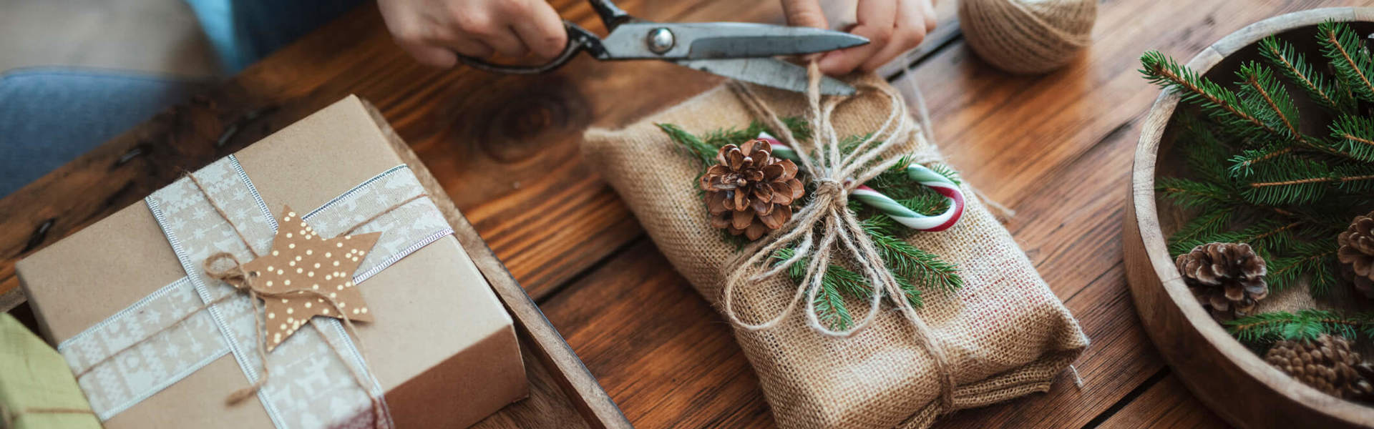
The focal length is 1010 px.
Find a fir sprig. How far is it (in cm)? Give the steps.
Location: (873, 223)
Opposite edges: (655, 124), (955, 289)
Apparent size = sqrt((955 - 655)^2 + (289 - 124)^2) = 342 px
Physical size: about 16.7 cm
Depth = focal length * physical size / apparent size = 1010 * 16.7 / 342 = 49.3 cm
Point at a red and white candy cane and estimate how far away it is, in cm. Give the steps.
Location: (893, 204)
Opposite edges: (758, 138), (962, 214)
Apparent size = sqrt((962 - 758)^2 + (214 - 138)^2) = 218 px
Physical size: about 10.8 cm
Depth = focal length * physical size / apparent size = 1010 * 10.8 / 218 = 50.0 cm
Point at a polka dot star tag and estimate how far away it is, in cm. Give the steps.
Location: (308, 277)
Opposite edges: (262, 315), (381, 232)
Apparent size = sqrt((381 - 262)^2 + (315 - 232)^2) = 145 px
Physical size: about 6.4 cm
Depth = focal length * physical size / apparent size = 1010 * 6.4 / 145 = 44.6 cm
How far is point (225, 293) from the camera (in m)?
0.445
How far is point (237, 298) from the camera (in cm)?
44.4
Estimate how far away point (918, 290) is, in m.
0.491
